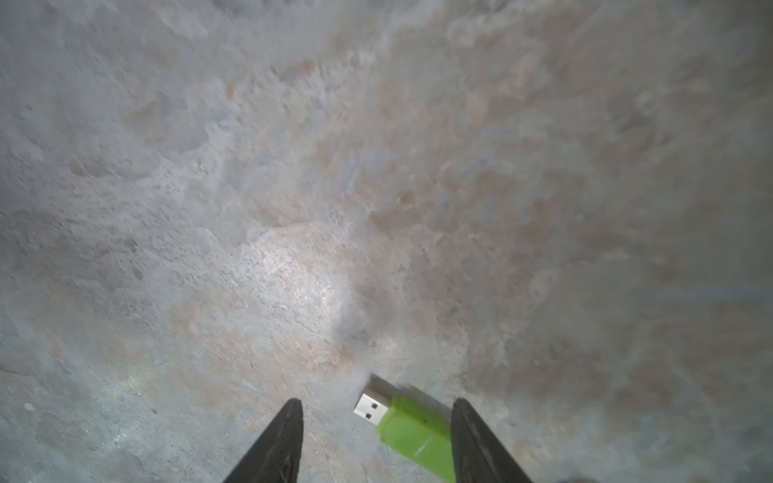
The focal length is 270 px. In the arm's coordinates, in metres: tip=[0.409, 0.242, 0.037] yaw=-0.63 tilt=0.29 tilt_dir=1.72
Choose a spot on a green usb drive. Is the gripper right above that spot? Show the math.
Green usb drive: pixel (414, 431)
Where the gripper would land: (386, 374)
Error right in the image: about 0.013 m
Error up in the image: about -0.018 m
Image right, in the arm's axes = (cos(yaw), sin(yaw)) = (cos(-0.63), sin(-0.63)) = (0.808, -0.589)
Image up, in the arm's axes = (-sin(yaw), cos(yaw)) = (0.589, 0.808)
Move = error right * image right + error up * image up = 0.013 * (0.808, -0.589) + (-0.018) * (0.589, 0.808) = (0.000, -0.022) m
Goal = tip + move = (0.409, 0.242) + (0.000, -0.022) = (0.409, 0.220) m
Length of the move = sqrt(0.000^2 + (-0.022)^2) = 0.022 m
Lined up (within 0.02 m)? 0.022 >= 0.02, so no
